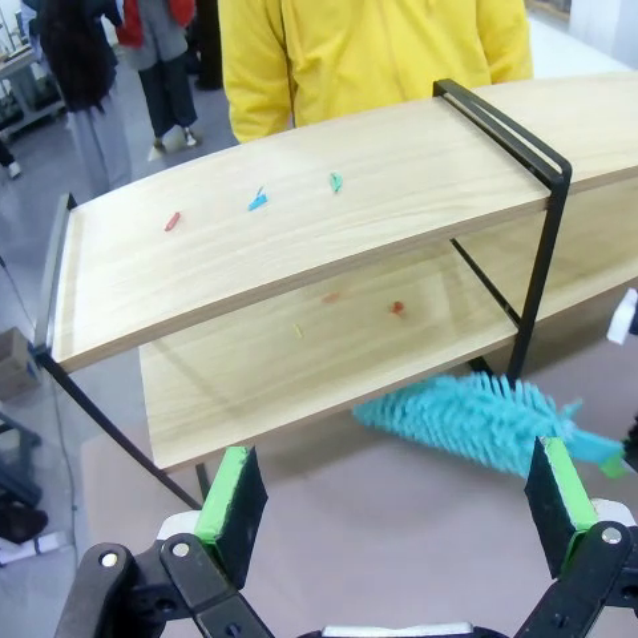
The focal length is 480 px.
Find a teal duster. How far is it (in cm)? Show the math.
Pixel: (472, 418)
Edges: (483, 464), (509, 386)
Span in pixels = sqrt((509 - 483)**2 + (464 - 386)**2) = 82 px
Real span ~ 8.8 cm
Depth = focal length * real span / span in pixels = 480 * 8.8 / 82 = 51.5 cm
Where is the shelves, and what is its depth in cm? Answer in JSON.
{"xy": [359, 200], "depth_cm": 36.5}
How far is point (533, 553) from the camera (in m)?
0.500
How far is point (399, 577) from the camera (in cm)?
49.6
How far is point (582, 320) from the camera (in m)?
0.702
